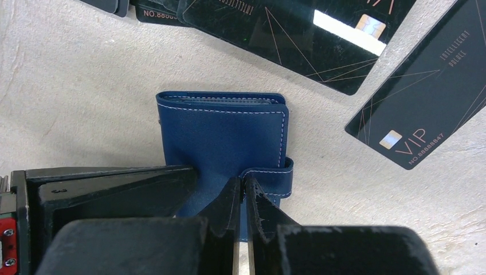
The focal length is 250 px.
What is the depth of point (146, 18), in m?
0.131
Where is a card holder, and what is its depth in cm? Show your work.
Location: (225, 128)
Opposite edges: (164, 155), (287, 140)
Size in pixels = √((287 - 164)² + (155 - 140)²) = 124 px
Actual size ≈ 7.7 cm
Distance from the camera = focal length · actual size / size in pixels = 250 · 7.7 / 124 = 15.5 cm
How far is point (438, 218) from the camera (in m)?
0.174
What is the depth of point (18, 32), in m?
0.142
